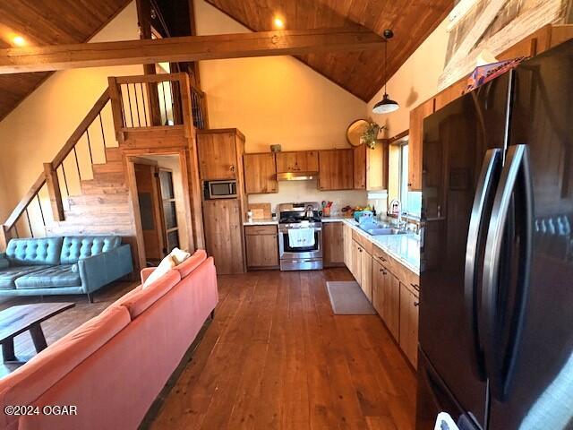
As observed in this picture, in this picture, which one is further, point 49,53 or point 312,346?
point 49,53

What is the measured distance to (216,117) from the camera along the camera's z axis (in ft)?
16.0

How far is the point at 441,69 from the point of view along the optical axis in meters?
2.27

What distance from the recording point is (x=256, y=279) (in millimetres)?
4125

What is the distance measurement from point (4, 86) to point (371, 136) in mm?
6820

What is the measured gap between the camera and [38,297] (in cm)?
363

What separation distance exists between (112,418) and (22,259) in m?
4.49

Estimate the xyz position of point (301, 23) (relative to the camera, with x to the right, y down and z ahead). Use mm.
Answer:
(212, -2745, 3484)

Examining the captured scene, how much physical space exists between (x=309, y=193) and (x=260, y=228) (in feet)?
4.15

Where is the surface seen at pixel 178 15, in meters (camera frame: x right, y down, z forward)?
(-2.21, -4.08, 4.97)

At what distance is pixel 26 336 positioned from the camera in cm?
266

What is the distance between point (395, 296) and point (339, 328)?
0.78 metres

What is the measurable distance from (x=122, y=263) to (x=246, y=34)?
3898 millimetres

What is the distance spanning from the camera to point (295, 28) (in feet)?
12.0

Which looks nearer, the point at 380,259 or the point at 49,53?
the point at 380,259

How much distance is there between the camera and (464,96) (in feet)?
2.81

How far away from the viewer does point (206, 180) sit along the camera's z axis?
4273 millimetres

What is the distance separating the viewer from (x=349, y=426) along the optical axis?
5.10 ft

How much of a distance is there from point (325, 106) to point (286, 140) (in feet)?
3.30

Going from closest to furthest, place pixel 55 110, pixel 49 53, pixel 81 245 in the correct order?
pixel 49 53
pixel 81 245
pixel 55 110

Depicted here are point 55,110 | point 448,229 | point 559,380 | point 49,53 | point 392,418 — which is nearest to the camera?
point 559,380

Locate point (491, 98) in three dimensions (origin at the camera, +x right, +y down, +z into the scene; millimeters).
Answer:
(626, -356, 739)

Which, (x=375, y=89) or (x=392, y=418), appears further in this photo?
(x=375, y=89)
